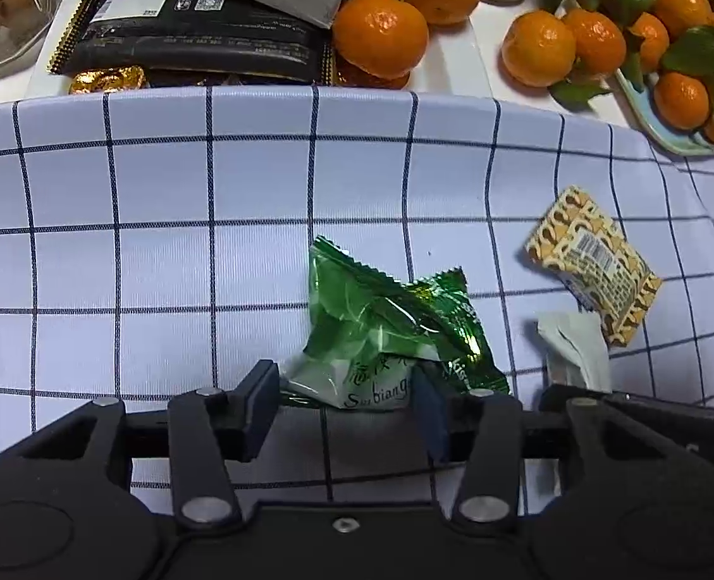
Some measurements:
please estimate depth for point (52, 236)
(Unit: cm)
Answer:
Around 17.2 centimeters
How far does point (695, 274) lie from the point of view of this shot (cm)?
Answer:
Around 22.7 centimeters
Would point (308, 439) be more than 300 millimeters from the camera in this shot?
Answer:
No
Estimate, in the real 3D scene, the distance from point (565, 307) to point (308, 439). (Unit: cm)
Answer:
Around 13.1 centimeters
